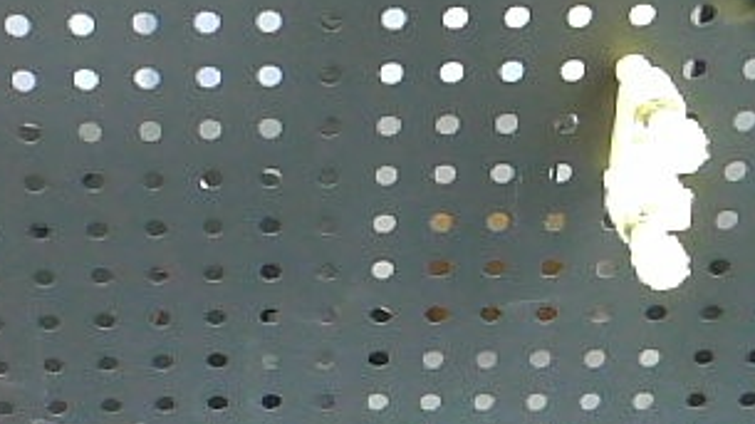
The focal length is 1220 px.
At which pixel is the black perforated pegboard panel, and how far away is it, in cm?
(48, 92), 31.5 cm
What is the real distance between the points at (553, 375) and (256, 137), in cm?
12.0
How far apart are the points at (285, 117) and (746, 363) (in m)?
0.160
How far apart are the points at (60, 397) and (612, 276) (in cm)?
16.5
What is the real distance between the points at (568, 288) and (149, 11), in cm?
14.5
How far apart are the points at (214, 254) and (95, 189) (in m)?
0.039
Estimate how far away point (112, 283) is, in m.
0.343
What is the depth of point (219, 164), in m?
0.327
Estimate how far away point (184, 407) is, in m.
0.364
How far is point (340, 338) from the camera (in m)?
0.354
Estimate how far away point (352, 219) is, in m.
0.336
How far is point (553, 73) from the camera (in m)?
0.316
